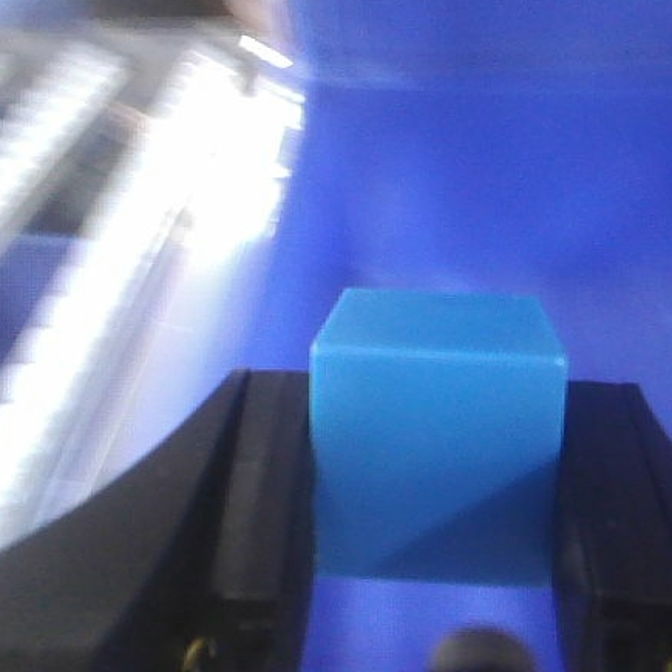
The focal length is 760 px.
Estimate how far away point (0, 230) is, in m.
0.709
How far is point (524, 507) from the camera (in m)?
0.106
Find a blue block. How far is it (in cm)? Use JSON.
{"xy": [439, 390], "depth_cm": 10.1}
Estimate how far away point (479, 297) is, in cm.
12.5
